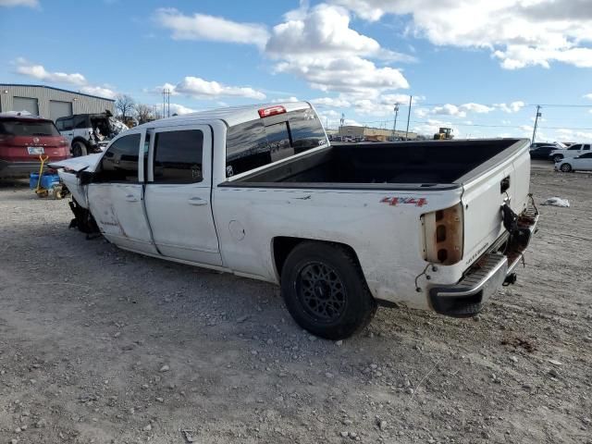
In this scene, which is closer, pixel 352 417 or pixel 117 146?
pixel 352 417

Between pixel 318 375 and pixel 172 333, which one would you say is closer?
pixel 318 375

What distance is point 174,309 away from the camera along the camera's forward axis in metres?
4.27

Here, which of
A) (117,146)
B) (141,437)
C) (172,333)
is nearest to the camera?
(141,437)

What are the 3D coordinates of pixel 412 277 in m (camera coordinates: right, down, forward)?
(0.77, 0.37, 2.92)

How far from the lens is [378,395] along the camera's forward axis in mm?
2898

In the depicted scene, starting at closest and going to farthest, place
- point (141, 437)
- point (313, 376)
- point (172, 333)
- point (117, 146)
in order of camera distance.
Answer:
point (141, 437) < point (313, 376) < point (172, 333) < point (117, 146)

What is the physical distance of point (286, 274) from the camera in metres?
3.63

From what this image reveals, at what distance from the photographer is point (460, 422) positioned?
262 centimetres

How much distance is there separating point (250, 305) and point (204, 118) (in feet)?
6.17

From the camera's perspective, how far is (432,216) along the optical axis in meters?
2.71

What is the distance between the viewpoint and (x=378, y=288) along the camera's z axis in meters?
3.11

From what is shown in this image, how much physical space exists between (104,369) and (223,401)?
997mm

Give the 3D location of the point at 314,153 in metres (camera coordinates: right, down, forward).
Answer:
(0.22, -0.82, 5.24)

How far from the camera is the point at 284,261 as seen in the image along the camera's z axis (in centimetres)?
377

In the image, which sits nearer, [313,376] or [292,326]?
[313,376]

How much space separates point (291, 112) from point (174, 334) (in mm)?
2741

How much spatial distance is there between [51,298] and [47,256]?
1.59 metres

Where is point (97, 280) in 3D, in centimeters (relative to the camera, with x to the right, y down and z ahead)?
(-227, 67, 502)

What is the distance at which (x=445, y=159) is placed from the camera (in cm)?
479

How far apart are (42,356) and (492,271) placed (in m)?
3.40

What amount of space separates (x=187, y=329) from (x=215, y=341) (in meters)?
0.36

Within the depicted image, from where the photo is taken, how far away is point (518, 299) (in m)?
4.34
